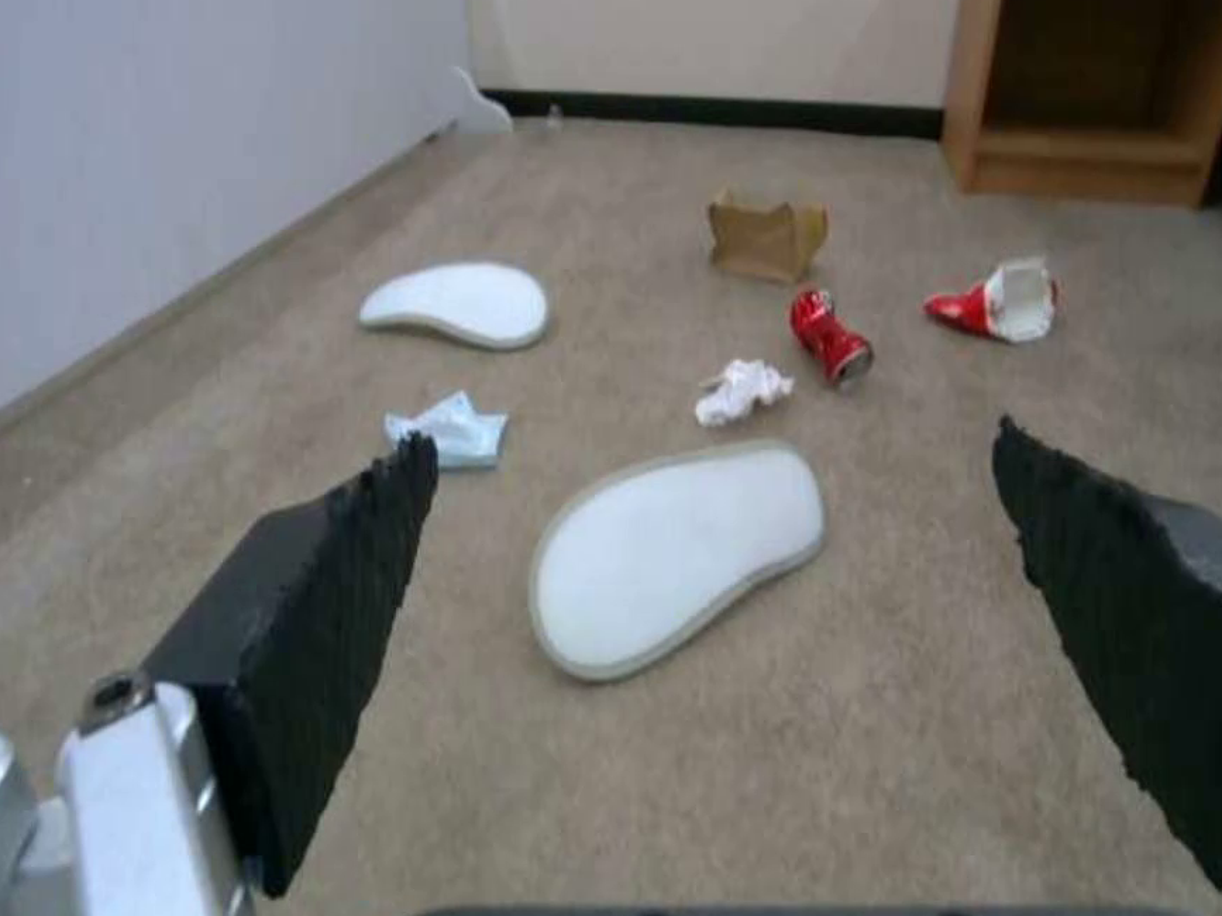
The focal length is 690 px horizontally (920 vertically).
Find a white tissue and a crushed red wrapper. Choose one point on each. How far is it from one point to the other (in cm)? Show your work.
White tissue: pixel (742, 391), depth ≈ 76.5 cm
Crushed red wrapper: pixel (830, 336), depth ≈ 80.3 cm
Gap in the image plane ≈ 12.0 cm
Depth gap = 80.3 − 76.5 = 3.8 cm
Distance = √(gap in the image plane² + depth gap²) = √(12.0² + 3.8²) = 12.6 cm
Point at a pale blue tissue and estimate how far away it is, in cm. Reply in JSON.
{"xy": [450, 429], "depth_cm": 70.7}
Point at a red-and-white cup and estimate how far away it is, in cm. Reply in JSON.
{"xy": [1001, 302], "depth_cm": 88.2}
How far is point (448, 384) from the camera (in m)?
0.82
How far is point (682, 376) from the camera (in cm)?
83.2
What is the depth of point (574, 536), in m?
0.53
